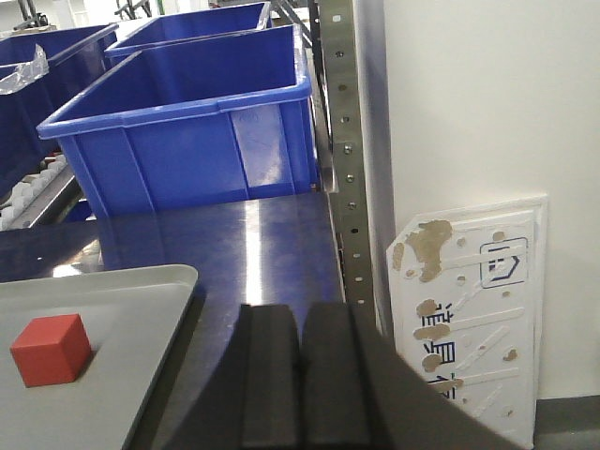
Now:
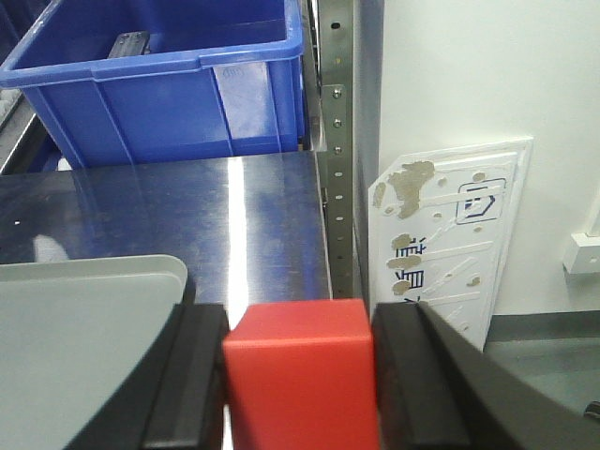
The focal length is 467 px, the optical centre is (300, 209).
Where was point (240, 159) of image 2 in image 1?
[256, 201]
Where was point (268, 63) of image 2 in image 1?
[280, 105]
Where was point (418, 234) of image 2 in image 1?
[443, 300]
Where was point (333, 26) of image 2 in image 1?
[340, 88]
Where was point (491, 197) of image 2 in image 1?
[515, 258]
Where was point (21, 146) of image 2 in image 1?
[53, 207]
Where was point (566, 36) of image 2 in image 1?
[562, 92]
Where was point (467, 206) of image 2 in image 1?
[491, 268]
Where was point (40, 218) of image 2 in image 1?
[61, 254]
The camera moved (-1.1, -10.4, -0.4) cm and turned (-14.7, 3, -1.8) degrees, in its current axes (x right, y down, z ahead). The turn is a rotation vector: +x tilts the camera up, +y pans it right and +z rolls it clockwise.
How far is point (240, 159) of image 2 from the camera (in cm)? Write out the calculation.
Match in image 1: (256, 201)
Lens distortion: small
Corrected for the turn = (256, 201) rotated by (14.7, -3, 1.8) degrees = (231, 76)
Shift in y = 76 − 159 = -83 px
Pixels from centre = 76 − 209 = -133 px
Depth = (focal length × move down − pixels from centre × move ahead) ÷ shift = (467 × (-10.4) − (-133) × (-0.4)) ÷ (-83) = (-4856.8 − 53.2) ÷ (-83) = -4910 ÷ (-83) = 59.2 cm
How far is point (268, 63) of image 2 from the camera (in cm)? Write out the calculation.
Match in image 1: (280, 105)
Lens distortion: small
Corrected for the turn = (280, 105) rotated by (14.7, -3, 1.8) degrees = (258, -33)
Shift in y = -33 − 63 = -96 px
Pixels from centre = -33 − 209 = -242 px
Depth = (focal length × move down − pixels from centre × move ahead) ÷ shift = (467 × (-10.4) − (-242) × (-0.4)) ÷ (-96) = (-4856.8 − 96.8) ÷ (-96) = -4953.6 ÷ (-96) = 51.6 cm
